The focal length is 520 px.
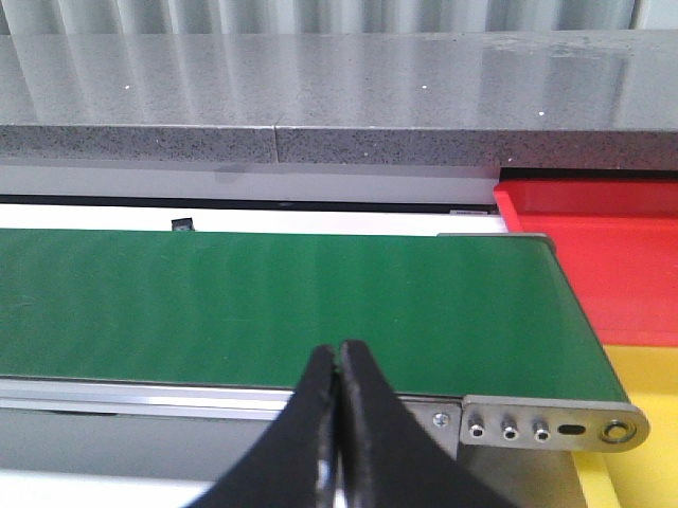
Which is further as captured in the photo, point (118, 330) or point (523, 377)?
point (118, 330)

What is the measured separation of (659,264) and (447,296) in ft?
0.833

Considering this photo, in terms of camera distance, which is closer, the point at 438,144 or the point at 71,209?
the point at 438,144

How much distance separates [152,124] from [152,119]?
21 mm

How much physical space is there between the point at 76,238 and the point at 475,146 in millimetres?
350

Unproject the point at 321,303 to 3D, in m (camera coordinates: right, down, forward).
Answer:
(-0.008, 0.036, 0.306)

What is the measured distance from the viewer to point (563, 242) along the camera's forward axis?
1.592 feet

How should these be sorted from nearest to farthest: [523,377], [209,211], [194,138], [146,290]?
[523,377]
[146,290]
[194,138]
[209,211]

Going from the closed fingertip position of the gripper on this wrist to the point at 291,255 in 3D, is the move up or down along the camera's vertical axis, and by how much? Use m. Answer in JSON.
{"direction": "up", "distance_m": 0.023}

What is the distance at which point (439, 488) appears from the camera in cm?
6.4

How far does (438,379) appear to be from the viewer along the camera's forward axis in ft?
0.817

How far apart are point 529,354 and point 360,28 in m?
0.916

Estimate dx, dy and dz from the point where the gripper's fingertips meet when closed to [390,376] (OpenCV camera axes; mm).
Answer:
(24, 33, 136)

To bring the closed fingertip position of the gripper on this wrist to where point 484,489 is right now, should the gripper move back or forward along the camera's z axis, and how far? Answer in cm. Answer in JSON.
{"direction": "back", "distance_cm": 5.3}

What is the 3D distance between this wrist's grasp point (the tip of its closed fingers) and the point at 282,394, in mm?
139

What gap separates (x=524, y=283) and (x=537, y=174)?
0.783ft

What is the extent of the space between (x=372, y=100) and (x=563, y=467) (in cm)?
43.1

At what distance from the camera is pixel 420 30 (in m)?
1.032

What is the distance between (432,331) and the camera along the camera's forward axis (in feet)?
0.918

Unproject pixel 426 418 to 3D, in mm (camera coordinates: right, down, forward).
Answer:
(42, 82, 243)

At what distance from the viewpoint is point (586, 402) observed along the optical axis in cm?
23.2

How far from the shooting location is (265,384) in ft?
0.821

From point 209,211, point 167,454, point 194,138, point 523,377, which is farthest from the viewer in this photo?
point 209,211

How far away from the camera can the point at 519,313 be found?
29.1cm

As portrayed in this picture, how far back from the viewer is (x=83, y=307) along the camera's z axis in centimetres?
30.9

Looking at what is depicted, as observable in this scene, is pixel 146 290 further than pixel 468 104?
No

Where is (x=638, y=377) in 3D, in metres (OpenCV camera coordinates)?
(0.186, 0.083, 0.323)
